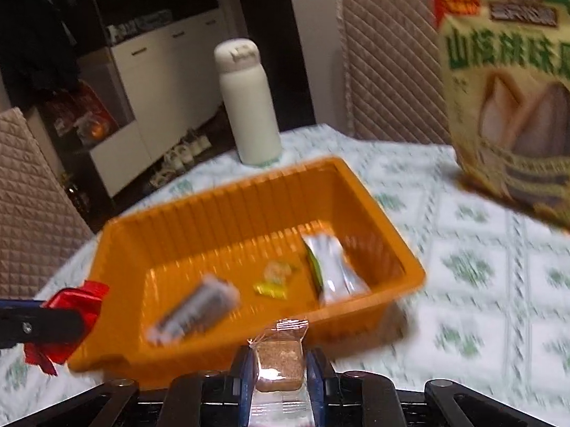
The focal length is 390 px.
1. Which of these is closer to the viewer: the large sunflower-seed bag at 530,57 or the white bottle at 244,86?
the large sunflower-seed bag
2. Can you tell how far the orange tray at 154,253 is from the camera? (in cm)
42.3 cm
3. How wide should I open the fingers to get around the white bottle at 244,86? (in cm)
6.6 cm
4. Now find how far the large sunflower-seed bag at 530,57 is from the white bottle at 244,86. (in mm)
362 mm
